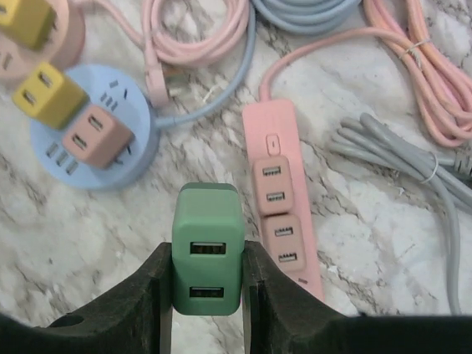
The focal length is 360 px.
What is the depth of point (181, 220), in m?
0.127
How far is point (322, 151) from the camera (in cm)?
32.3
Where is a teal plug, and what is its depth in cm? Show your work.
Location: (208, 219)
Edges: (208, 183), (208, 315)
Size in the image = 315 - 183 = 132 px
Real size ≈ 5.0 cm
Distance = focal length × real size / size in the image = 360 × 5.0 / 132 = 13.6 cm
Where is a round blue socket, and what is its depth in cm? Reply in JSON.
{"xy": [110, 87], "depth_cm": 30.9}
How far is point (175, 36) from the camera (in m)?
0.336
